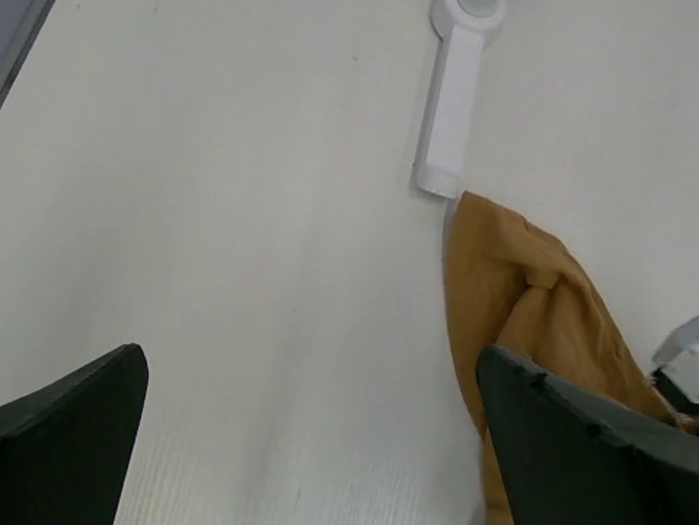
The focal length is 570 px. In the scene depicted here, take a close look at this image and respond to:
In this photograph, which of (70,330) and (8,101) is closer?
(70,330)

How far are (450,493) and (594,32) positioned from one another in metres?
0.430

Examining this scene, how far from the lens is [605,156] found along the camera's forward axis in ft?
1.608

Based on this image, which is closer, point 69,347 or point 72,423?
point 72,423

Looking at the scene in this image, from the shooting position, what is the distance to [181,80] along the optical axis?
1.466ft

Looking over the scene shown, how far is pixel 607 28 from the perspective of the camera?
54.4 cm

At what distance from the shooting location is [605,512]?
87 mm

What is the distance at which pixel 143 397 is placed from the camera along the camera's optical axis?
0.470ft

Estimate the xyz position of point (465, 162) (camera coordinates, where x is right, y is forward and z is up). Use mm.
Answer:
(92, 464, 79)

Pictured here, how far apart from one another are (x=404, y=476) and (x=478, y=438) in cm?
5.9

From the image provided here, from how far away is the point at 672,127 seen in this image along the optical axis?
514mm

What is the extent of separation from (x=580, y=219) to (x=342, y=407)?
24.5 centimetres

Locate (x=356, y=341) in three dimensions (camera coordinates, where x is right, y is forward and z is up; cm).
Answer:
(0.4, 39.6, -5.6)

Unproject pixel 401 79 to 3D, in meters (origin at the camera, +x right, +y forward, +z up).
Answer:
(0.043, 0.482, 0.152)

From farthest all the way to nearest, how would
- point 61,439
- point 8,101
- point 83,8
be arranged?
point 83,8, point 8,101, point 61,439

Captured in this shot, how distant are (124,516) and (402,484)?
0.578 feet

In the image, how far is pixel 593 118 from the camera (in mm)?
502

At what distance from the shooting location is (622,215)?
18.58 inches

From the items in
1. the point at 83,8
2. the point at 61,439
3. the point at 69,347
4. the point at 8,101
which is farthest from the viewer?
the point at 83,8

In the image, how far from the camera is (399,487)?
0.366 metres

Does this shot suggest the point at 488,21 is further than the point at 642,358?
Yes

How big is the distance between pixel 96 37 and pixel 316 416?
1.121 ft

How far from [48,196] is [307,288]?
196 mm
